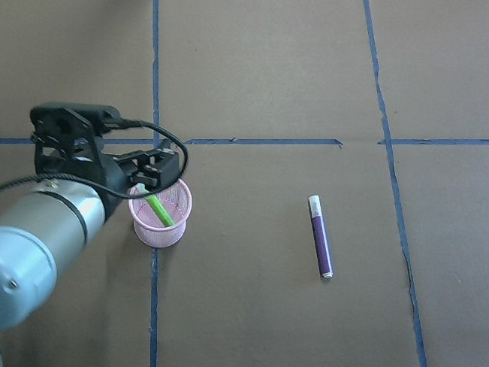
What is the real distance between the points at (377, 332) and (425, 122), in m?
0.382
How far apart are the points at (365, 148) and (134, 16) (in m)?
0.484
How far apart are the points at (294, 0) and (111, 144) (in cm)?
46.0
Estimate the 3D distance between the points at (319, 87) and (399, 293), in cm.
37.8
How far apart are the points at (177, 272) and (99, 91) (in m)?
0.354
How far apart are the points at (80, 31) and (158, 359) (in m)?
0.607
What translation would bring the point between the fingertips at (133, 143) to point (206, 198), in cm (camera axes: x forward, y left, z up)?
18.5, -10.7, -6.9
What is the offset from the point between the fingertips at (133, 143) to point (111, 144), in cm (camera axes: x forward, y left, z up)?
22.2, 5.2, 2.3
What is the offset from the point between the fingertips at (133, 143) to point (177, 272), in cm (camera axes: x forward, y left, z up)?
14.8, -6.0, -18.5
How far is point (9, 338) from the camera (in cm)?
78.2
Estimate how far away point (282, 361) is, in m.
0.771
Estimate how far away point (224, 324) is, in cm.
79.0
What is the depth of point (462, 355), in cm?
78.0
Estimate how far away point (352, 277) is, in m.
0.819
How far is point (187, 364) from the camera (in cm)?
76.9
